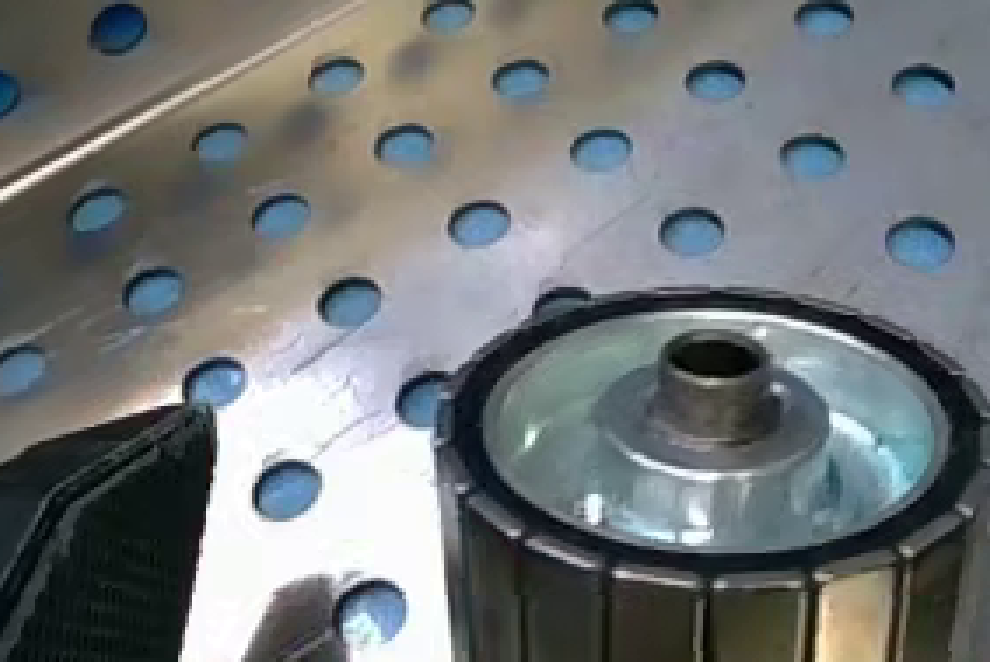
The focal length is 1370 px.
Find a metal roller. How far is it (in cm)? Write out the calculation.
Location: (718, 499)
Endpoints: (449, 569), (970, 569)
Apparent size = 970 - 449 = 521 px
True size: about 3.2 cm
Depth = focal length * true size / apparent size = 1370 * 3.2 / 521 = 8.4 cm
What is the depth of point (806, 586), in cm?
7.7
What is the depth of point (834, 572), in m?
0.077
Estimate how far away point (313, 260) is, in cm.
13.5
